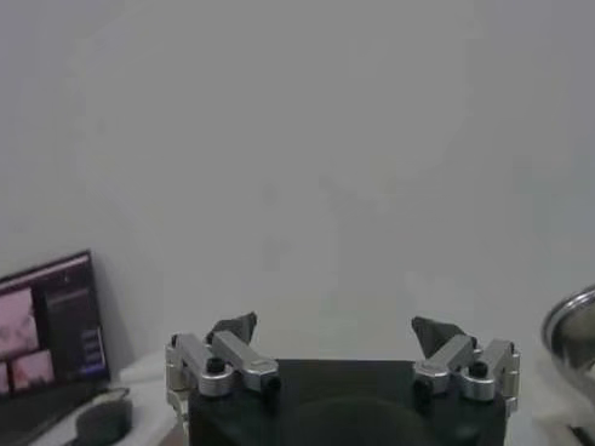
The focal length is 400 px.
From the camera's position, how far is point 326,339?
0.695 meters

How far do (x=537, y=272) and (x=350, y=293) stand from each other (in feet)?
0.976

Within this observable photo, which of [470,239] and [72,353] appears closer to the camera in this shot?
[470,239]

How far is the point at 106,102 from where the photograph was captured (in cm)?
76.7

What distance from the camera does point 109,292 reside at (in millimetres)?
802

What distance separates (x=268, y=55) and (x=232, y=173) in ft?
0.694

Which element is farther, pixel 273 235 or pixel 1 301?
pixel 1 301

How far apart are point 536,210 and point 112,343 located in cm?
80.2

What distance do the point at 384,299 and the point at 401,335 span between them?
0.215ft

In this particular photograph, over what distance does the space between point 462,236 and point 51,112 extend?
0.798m

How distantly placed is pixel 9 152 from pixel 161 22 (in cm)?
41.5

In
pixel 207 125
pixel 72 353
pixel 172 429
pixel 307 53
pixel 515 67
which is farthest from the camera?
pixel 72 353

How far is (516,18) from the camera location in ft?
1.874

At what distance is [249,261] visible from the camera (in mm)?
723

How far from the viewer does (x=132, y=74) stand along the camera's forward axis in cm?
74.8

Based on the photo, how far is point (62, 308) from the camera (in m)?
0.797

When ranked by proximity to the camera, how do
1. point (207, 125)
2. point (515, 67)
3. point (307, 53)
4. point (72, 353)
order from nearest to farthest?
1. point (515, 67)
2. point (307, 53)
3. point (207, 125)
4. point (72, 353)

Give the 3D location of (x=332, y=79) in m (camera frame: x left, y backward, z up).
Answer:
(-0.059, -0.655, 0.236)

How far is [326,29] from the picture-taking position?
0.649 meters

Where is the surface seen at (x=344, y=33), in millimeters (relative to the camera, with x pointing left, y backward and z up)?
(-77, -642, 307)

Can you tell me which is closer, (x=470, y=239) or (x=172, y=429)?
(x=172, y=429)

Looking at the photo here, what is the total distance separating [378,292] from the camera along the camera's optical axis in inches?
26.23

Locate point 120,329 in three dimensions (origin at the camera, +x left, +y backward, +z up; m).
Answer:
(0.347, -0.801, -0.209)
